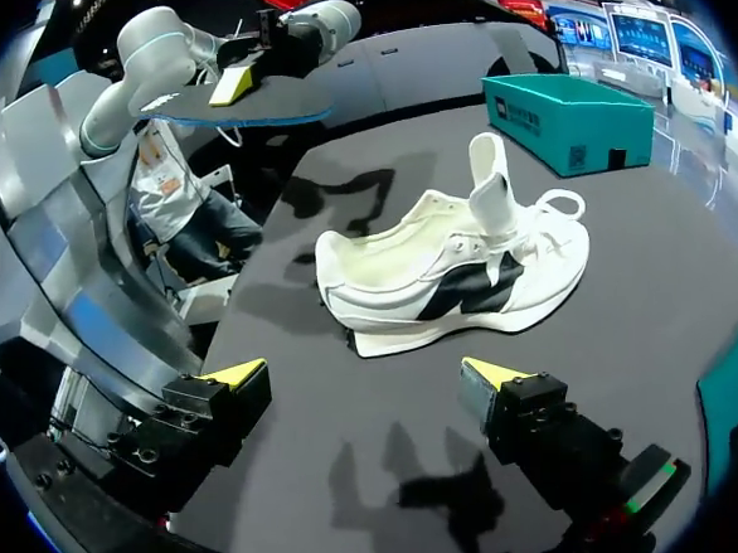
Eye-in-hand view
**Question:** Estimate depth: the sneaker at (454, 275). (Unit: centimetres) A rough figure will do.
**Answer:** The camera is 20 centimetres from the sneaker at (454, 275).

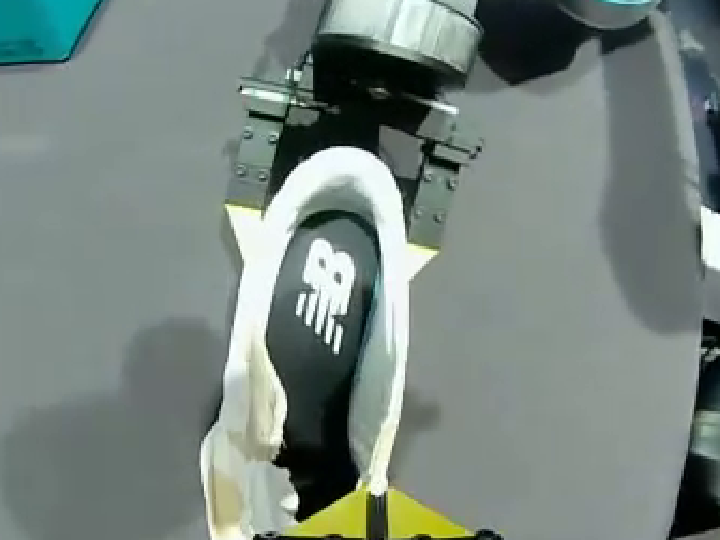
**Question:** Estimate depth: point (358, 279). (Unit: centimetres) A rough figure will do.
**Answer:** The camera is 25 centimetres from point (358, 279).

